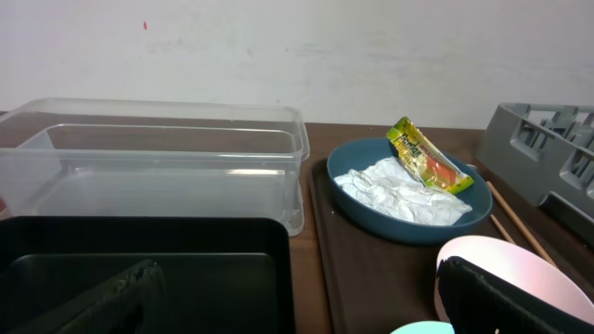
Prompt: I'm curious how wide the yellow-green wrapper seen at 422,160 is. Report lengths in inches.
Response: 2.0 inches

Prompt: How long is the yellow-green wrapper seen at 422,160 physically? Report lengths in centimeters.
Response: 13.2 centimeters

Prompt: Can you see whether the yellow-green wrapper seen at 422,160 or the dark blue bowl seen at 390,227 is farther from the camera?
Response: The yellow-green wrapper

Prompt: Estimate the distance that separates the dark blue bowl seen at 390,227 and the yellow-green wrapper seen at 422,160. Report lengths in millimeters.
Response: 158 millimeters

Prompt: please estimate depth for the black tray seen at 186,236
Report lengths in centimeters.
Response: 30.1 centimeters

